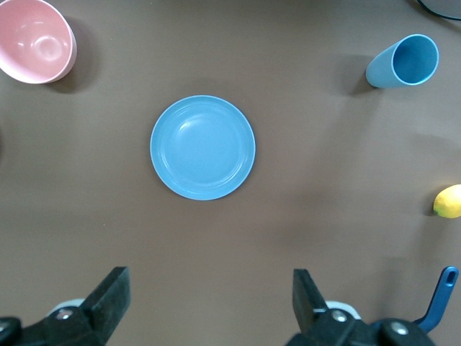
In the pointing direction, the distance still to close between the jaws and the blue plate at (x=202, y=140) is 15.5 inches.
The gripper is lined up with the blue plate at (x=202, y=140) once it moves 1.7 inches left and 3.2 inches up.
